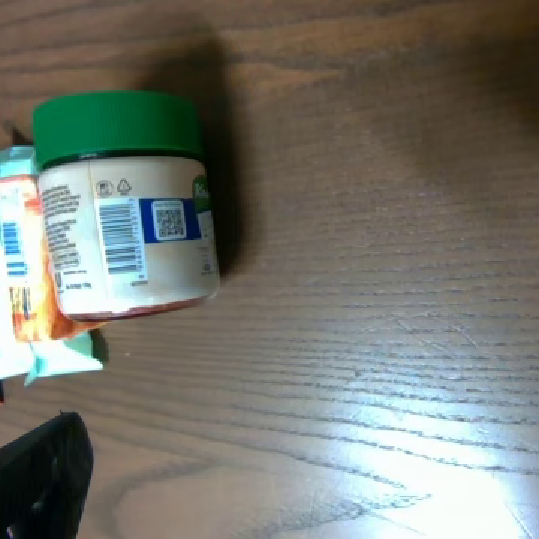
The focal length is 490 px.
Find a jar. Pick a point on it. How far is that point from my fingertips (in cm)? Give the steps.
Where the fingertips would meet: pixel (320, 445), depth ~ 9.5 cm
Jar: pixel (122, 184), depth ~ 18.0 cm
Forward = object depth - fingertip depth = 18.0 - 9.5 = 8.5 cm
Right of the fingertips ~ -7.4 cm
Down from the fingertips ~ -6.5 cm
Total distance = sqrt(forward**2 + right**2 + down**2) = sqrt(8.5**2 + (-7.4)**2 + (-6.5)**2) = 13.0 cm
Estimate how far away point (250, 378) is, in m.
0.236
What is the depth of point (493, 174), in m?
0.186
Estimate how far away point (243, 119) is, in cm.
22.2
